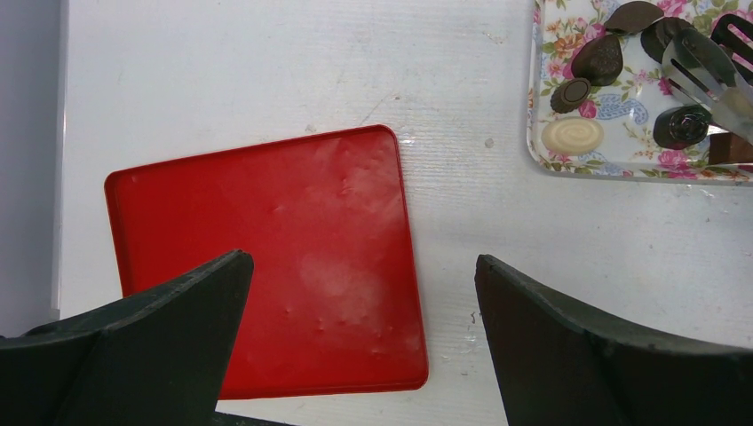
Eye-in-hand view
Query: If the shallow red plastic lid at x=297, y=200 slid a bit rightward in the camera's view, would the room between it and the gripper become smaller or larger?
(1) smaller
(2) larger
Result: (1) smaller
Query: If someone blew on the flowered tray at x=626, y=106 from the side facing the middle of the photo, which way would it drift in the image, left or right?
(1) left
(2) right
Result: (2) right
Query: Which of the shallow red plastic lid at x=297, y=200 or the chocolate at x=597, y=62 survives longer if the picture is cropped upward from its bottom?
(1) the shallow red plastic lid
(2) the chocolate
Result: (2) the chocolate
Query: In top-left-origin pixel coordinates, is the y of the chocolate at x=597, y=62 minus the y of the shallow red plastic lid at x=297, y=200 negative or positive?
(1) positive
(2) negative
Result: (2) negative
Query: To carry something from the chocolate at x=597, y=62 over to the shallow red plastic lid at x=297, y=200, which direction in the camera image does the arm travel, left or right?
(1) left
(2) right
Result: (1) left
